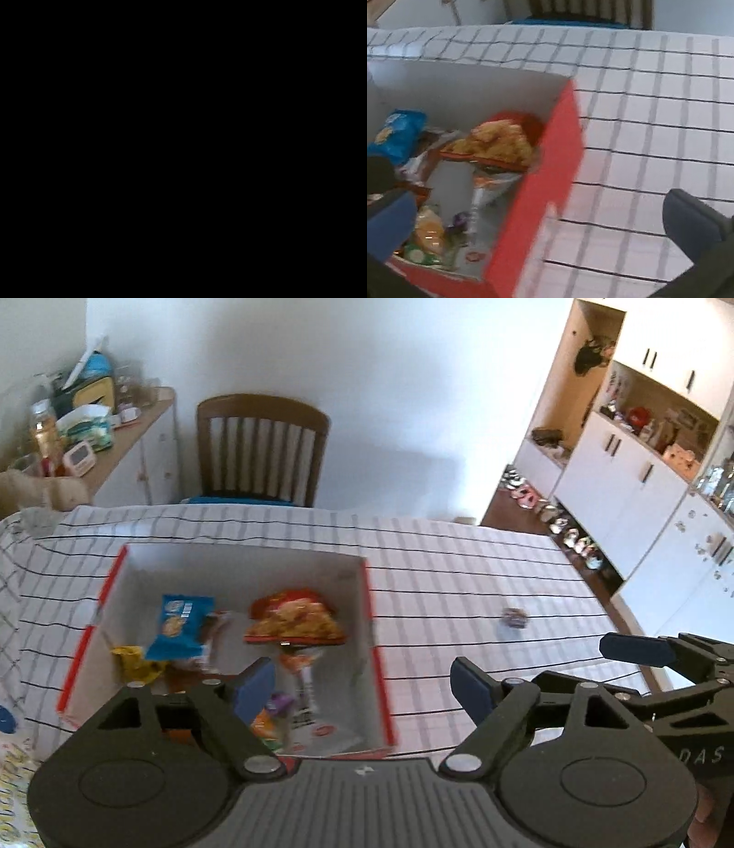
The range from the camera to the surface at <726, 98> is 18.2in.
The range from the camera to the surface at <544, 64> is 21.9in.
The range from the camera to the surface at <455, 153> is 15.7in.
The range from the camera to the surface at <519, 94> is 16.2in.
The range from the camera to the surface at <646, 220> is 15.0in.
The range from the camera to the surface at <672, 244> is 14.1in.
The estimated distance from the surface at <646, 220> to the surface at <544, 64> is 10.9in.
